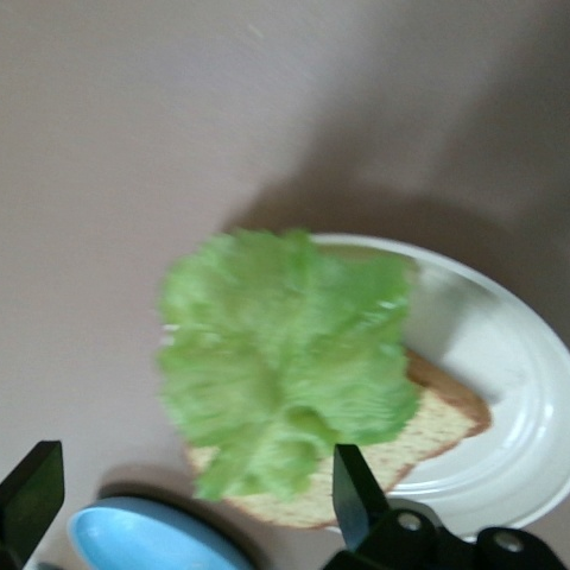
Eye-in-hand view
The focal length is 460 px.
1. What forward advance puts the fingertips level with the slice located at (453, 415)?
42 millimeters
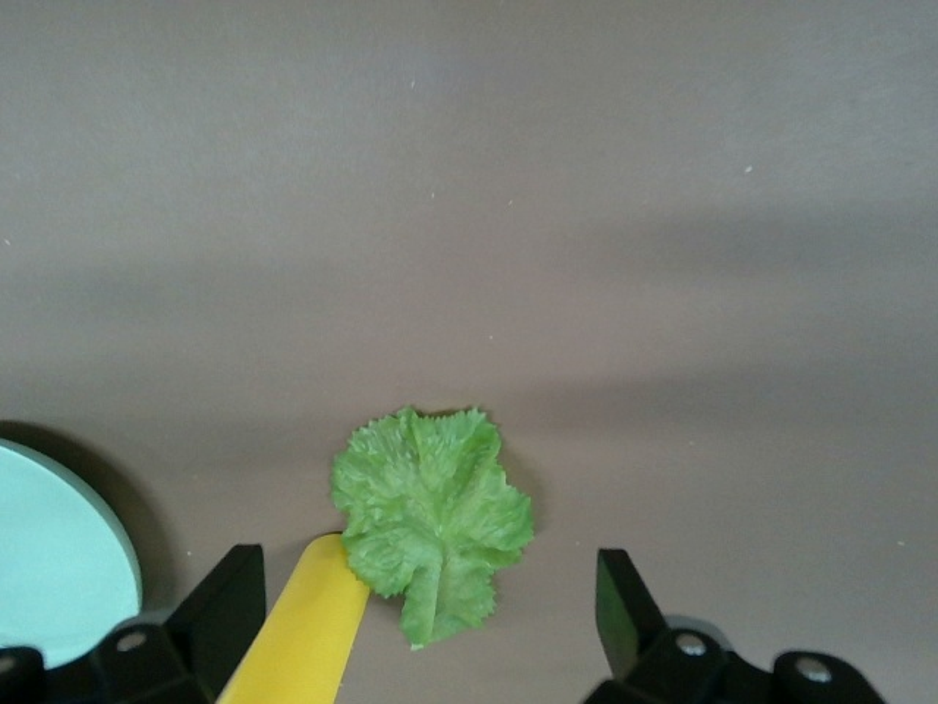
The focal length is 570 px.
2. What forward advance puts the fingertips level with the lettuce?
164 millimeters
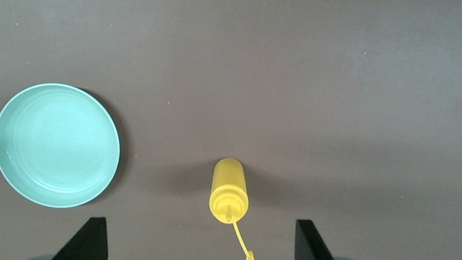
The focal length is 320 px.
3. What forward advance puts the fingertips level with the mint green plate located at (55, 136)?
354 millimeters
